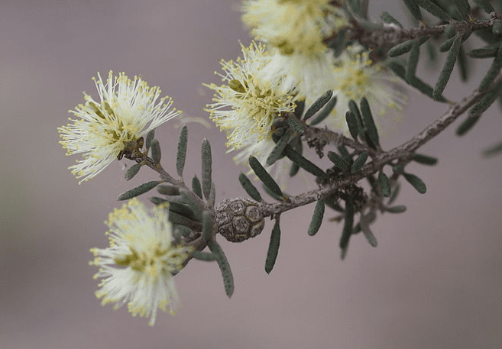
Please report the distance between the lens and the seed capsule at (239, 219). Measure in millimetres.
Depth: 124 mm.

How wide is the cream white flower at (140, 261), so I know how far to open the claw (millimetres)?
Approximately 15 mm.

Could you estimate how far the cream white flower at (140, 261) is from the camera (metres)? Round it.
Maybe 0.11 m.

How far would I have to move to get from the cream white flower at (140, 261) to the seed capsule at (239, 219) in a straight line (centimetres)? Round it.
Around 2 cm, point to point.

